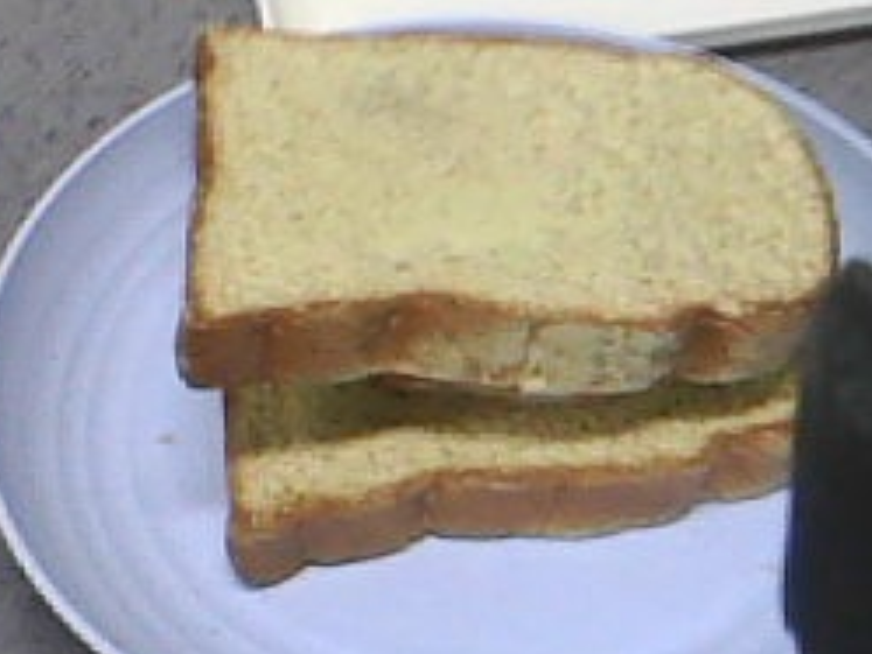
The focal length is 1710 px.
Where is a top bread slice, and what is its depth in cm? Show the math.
Location: (499, 215)
Edges: (194, 205), (835, 225)
Size in pixels = sqrt((835 - 194)^2 + (225 - 205)^2) = 641 px
Real size: about 13.8 cm
Depth = focal length * real size / size in pixels = 1710 * 13.8 / 641 = 36.8 cm
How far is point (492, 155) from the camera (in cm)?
38.3
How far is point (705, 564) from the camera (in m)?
0.359
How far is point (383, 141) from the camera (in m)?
0.386
